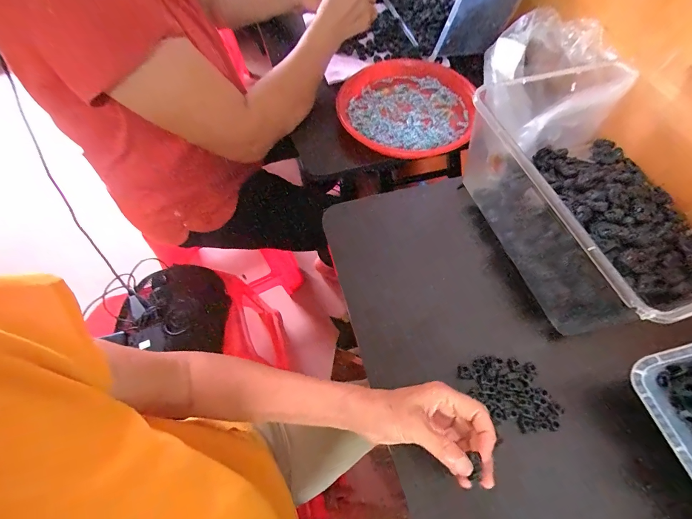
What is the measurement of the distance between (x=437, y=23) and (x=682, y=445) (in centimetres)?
68.6

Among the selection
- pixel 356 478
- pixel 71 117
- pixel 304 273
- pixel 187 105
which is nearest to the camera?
pixel 71 117

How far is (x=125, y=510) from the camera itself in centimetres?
19.6

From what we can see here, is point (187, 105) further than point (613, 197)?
Yes

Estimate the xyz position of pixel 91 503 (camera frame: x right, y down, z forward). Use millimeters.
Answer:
(-140, 135, 183)

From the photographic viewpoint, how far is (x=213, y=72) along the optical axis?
1.701ft

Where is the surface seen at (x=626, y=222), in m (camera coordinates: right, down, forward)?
(0.333, -0.044, 0.394)

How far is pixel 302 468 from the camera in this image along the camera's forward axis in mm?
528

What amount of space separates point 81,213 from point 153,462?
29.18 inches

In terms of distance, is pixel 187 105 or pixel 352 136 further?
pixel 187 105

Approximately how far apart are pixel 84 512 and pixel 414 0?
86.7 centimetres

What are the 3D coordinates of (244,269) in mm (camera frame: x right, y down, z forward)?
(-392, 37, 1288)

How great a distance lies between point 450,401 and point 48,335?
314 millimetres

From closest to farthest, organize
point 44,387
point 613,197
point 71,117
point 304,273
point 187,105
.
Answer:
point 44,387 < point 613,197 < point 71,117 < point 187,105 < point 304,273

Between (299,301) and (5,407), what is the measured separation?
1.06m

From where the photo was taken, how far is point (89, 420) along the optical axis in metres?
0.21

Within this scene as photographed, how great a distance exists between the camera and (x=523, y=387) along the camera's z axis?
36.1 cm

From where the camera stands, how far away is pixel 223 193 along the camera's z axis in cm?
66.7

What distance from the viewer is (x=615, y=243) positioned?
38.3 cm

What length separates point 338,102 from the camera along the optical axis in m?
0.58

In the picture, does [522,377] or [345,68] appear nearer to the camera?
[522,377]

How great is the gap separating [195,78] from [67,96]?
17.5 cm

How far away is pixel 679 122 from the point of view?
1.478 feet
